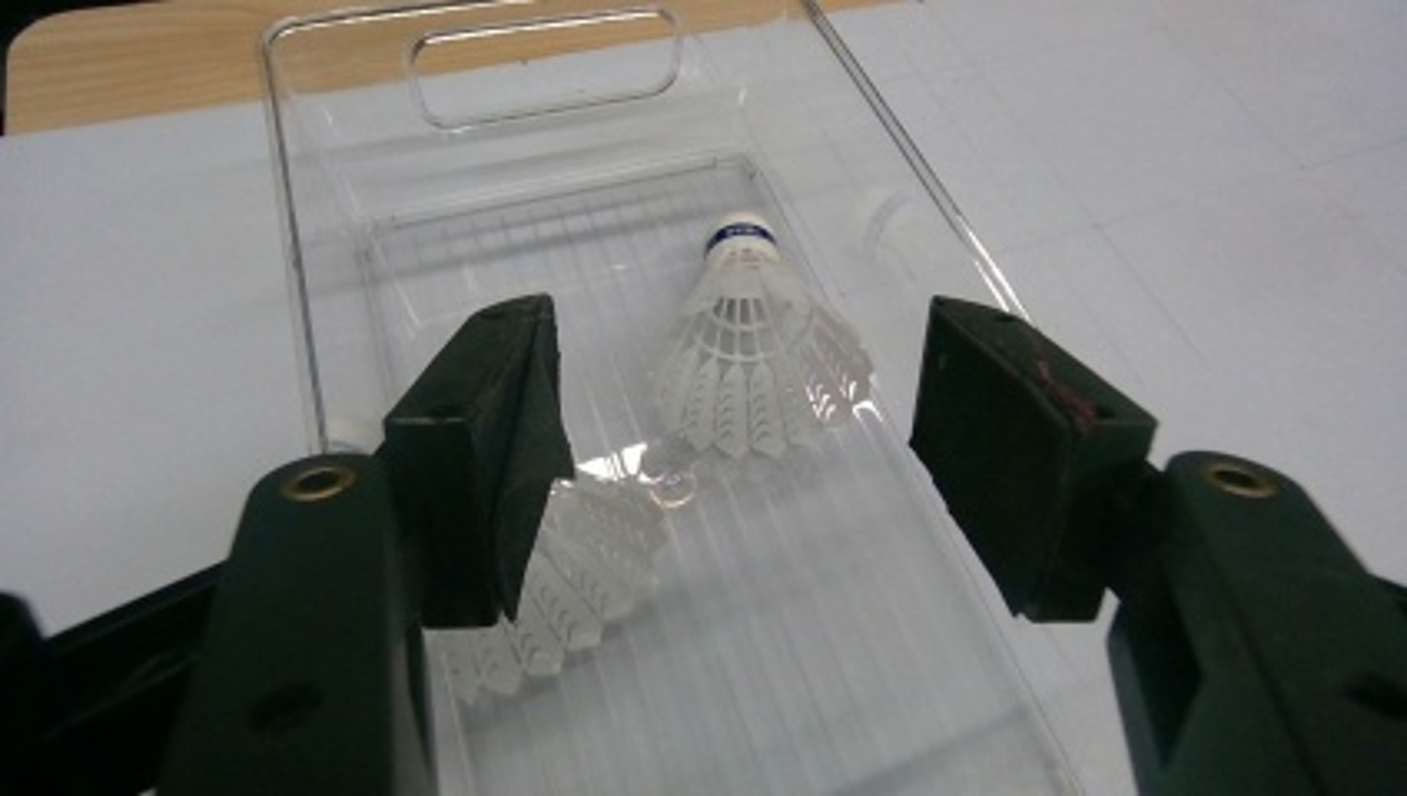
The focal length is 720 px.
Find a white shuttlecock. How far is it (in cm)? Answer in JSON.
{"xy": [764, 373], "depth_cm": 23.9}
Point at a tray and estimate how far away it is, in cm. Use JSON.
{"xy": [525, 140], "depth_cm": 28.2}
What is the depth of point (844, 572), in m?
0.215
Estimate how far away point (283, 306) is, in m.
0.236
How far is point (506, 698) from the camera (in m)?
0.189
